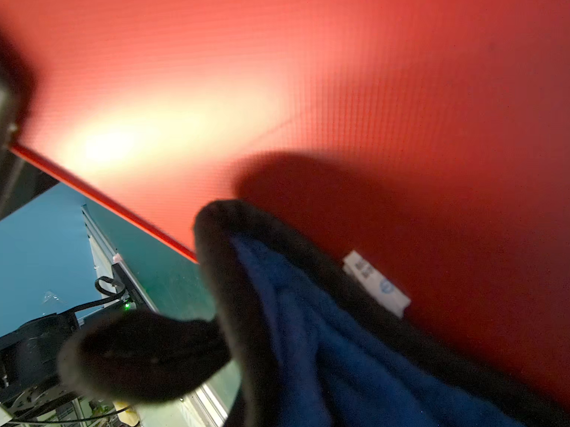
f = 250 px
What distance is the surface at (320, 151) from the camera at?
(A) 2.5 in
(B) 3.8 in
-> (A)
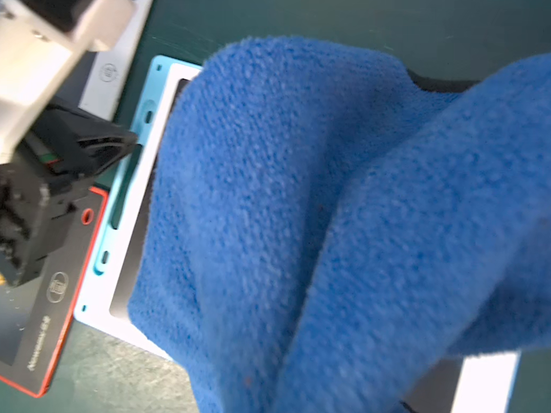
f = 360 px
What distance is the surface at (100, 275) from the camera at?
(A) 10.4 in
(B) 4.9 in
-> (A)
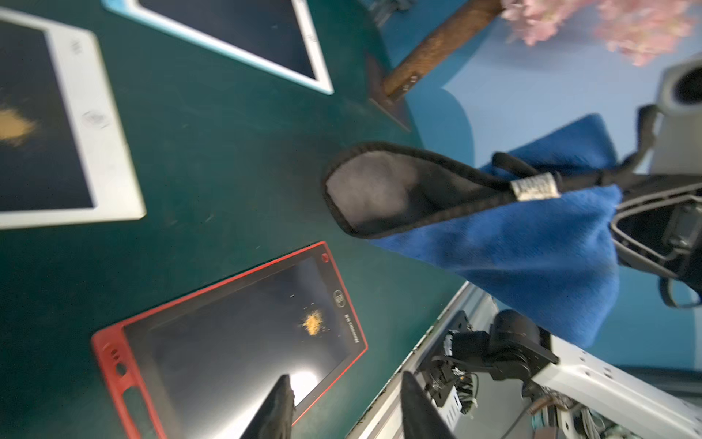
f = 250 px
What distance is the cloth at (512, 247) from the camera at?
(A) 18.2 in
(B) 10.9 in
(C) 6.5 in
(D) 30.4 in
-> (C)
